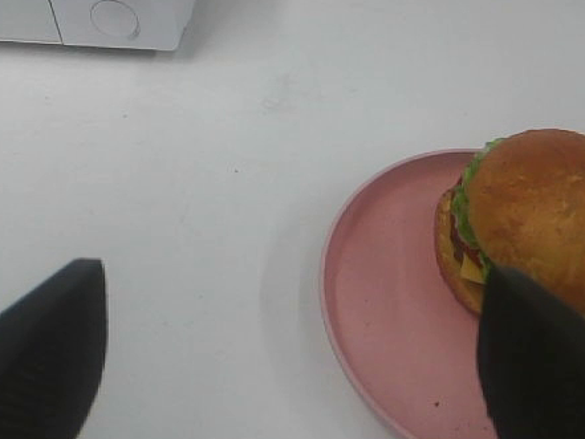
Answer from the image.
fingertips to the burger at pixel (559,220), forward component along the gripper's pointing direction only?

182 mm.

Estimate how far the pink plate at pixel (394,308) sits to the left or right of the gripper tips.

Right 60 mm.

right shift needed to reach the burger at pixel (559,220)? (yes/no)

Yes.

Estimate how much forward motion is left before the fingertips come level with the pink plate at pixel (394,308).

224 mm.

